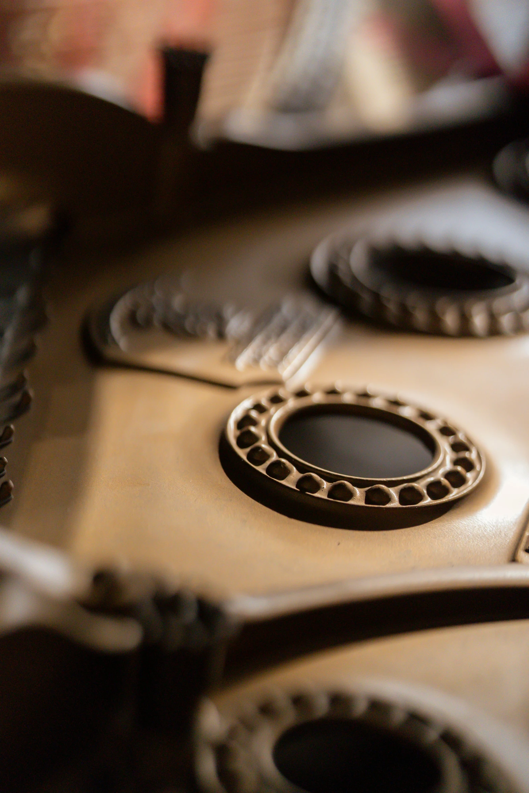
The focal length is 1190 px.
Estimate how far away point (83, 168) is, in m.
0.572
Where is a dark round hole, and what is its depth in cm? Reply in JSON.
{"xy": [353, 444], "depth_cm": 43.2}
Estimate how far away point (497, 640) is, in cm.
35.8
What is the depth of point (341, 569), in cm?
37.6
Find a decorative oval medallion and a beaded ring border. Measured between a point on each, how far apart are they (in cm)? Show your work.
Decorative oval medallion: at (347, 457), depth ≈ 42.6 cm
Beaded ring border: at (339, 487), depth ≈ 40.5 cm
Difference across the image ≈ 1.0 cm
Depth difference = 42.6 - 40.5 = 2.1 cm
Straight-line distance = sqrt(difference across the image^2 + depth difference^2) = sqrt(1.0^2 + 2.1^2) = 2.3 cm
